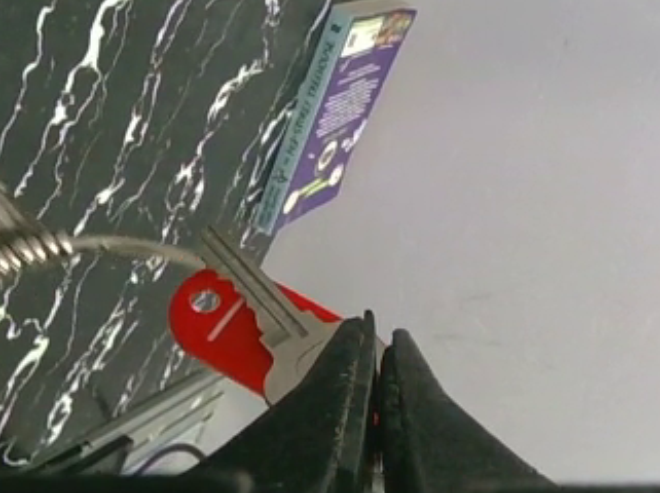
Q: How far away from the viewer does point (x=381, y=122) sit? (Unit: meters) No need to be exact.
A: Approximately 0.77 m.
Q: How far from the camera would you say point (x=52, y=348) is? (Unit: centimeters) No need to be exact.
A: Approximately 48 cm.
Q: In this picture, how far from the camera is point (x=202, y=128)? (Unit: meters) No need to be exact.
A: Approximately 0.50 m.
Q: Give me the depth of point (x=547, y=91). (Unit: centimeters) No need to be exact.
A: Approximately 72 cm.
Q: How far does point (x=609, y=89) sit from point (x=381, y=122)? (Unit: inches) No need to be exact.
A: Approximately 8 in.
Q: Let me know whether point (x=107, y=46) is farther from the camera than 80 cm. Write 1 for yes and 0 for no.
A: 0
